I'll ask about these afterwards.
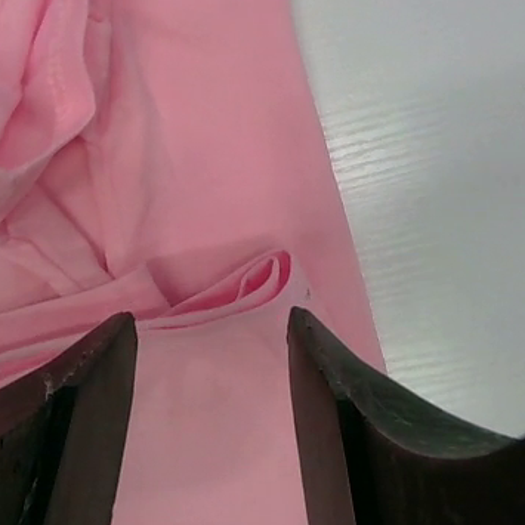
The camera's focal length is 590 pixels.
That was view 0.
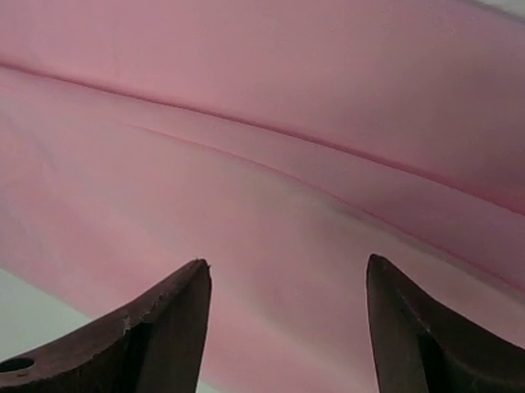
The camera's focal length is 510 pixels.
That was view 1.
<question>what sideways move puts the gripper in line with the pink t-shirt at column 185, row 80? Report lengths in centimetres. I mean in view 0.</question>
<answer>left: 1.3 centimetres</answer>
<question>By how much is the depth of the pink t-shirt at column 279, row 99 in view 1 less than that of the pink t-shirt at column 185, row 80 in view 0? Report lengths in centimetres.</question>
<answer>6.6 centimetres</answer>
